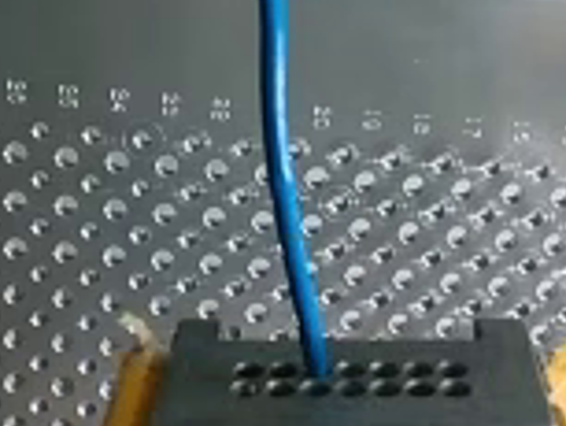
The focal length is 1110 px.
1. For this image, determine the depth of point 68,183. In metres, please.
0.451 meters
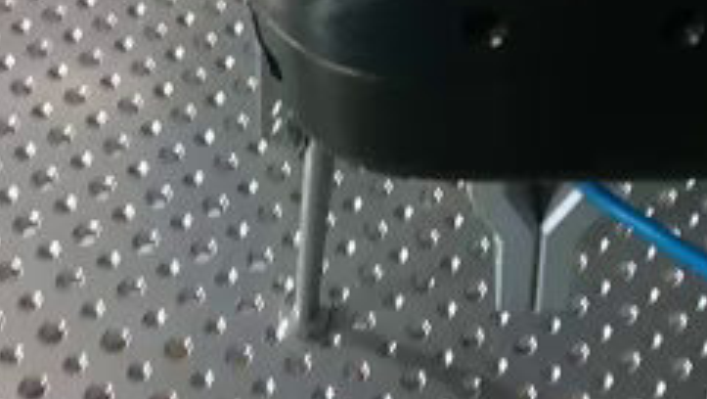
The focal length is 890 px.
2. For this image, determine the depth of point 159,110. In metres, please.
0.364 meters
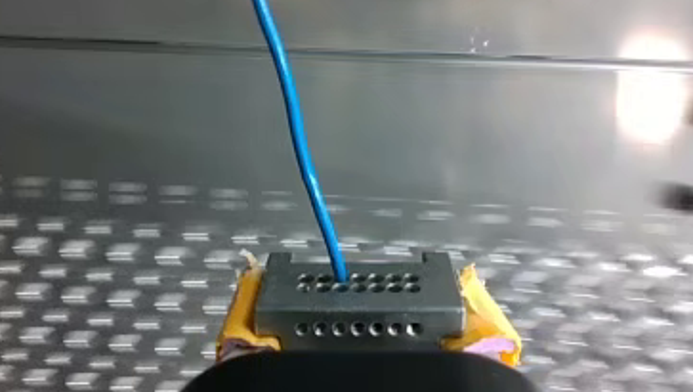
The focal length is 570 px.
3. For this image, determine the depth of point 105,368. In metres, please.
0.244 meters
